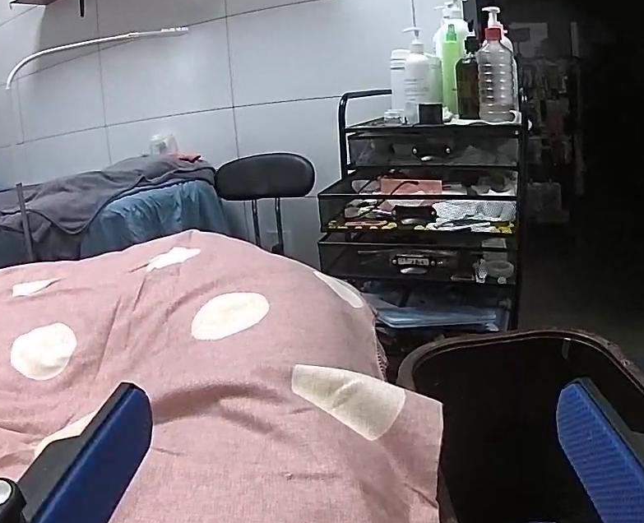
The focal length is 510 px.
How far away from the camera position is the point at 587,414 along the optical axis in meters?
0.092

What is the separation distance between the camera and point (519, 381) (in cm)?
47.6

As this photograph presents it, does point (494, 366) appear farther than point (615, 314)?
No

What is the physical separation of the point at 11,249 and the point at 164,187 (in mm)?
437

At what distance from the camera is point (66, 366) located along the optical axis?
41.6 centimetres

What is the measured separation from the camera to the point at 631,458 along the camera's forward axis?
0.073 meters

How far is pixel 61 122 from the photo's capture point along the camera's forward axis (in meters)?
1.864

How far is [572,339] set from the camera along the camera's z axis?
0.452 metres

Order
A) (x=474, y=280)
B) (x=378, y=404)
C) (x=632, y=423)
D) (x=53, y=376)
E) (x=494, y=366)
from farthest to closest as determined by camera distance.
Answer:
(x=474, y=280) > (x=494, y=366) > (x=53, y=376) > (x=632, y=423) > (x=378, y=404)

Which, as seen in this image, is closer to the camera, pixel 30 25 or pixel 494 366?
pixel 494 366

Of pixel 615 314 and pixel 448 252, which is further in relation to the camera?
pixel 615 314

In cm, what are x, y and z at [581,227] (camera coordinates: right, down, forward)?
(173.7, -22.2, 307.3)

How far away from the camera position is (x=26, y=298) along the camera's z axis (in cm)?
52.0

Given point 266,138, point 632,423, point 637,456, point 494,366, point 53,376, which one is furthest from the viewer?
point 266,138

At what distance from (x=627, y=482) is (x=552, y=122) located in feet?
10.977

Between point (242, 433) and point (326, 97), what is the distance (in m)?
1.299

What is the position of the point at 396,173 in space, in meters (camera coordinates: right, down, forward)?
(0.135, -0.160, 0.909)

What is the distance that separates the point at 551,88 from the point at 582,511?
3.029m

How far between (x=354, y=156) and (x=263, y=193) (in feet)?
1.806

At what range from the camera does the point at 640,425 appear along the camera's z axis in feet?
1.136

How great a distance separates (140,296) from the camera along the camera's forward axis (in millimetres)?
477

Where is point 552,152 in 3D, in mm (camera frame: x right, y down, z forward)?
(1501, -710, 3016)

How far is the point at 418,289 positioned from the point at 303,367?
0.747 metres
